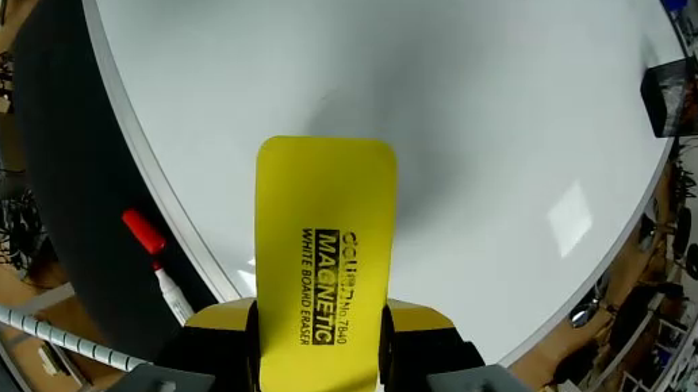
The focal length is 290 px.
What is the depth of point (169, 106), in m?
0.18
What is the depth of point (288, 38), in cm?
17.2
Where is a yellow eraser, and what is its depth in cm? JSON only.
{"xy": [326, 192], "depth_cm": 8.8}
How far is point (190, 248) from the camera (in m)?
0.18
